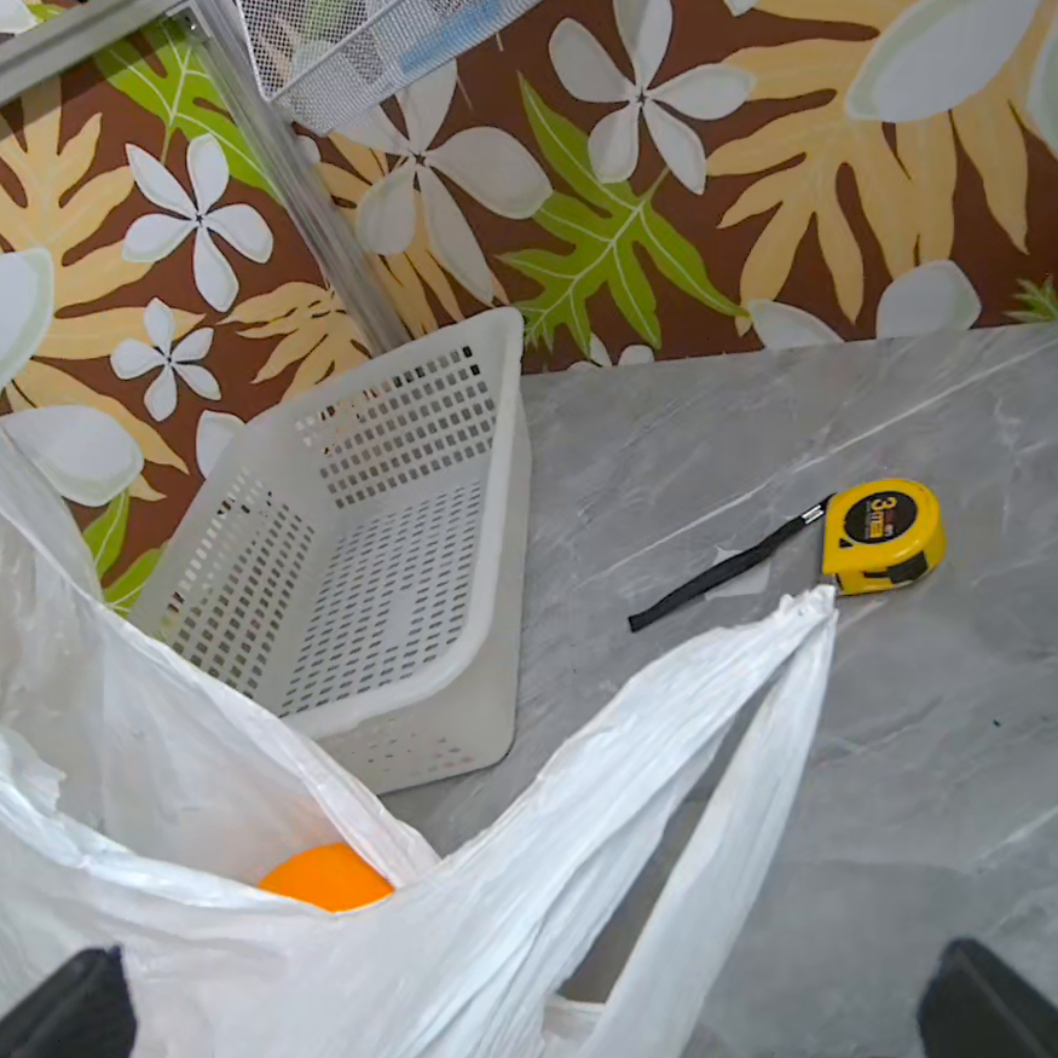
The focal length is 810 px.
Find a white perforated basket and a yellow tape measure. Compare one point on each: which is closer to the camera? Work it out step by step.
White perforated basket: pixel (339, 566), depth ≈ 64.8 cm
Yellow tape measure: pixel (886, 536), depth ≈ 39.4 cm
Comparison: 39.4 < 64.8
Closer to the camera: yellow tape measure
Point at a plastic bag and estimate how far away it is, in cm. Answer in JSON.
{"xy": [48, 833], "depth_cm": 23.8}
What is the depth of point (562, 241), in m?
0.713
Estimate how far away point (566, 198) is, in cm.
67.8
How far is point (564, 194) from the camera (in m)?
0.677
